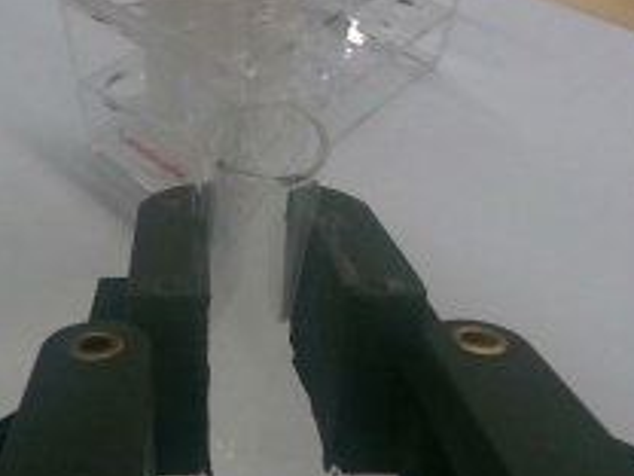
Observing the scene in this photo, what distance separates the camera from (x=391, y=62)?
1.060ft

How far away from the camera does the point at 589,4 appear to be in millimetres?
432

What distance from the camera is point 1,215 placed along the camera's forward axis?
0.792ft

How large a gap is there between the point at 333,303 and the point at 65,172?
8.32 inches

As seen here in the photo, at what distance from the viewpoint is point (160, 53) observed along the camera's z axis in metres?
0.209

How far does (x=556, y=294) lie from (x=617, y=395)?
40mm

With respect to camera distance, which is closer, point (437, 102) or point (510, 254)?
point (510, 254)

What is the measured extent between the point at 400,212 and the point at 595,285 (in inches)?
2.84

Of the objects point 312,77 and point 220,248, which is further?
point 312,77

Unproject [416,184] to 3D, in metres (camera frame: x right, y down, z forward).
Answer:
(0.038, -0.021, 0.279)

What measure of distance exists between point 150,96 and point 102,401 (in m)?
0.181

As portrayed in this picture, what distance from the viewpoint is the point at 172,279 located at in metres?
0.077

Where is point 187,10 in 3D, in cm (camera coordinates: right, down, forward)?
(-4.0, -7.1, 20.3)

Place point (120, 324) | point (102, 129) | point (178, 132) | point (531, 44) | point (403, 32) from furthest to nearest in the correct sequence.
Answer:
1. point (531, 44)
2. point (403, 32)
3. point (102, 129)
4. point (178, 132)
5. point (120, 324)

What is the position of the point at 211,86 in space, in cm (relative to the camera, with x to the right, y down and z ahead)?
(-3.2, -4.6, 20.0)

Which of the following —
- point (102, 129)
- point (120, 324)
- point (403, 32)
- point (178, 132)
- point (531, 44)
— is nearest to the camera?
point (120, 324)

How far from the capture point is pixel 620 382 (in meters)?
0.229

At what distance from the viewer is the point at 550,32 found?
0.365m

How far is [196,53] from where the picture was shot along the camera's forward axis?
20.4 centimetres

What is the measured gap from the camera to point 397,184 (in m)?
0.278

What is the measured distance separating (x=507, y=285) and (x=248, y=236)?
7.17 inches

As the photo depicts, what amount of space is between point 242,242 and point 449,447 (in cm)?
3.5
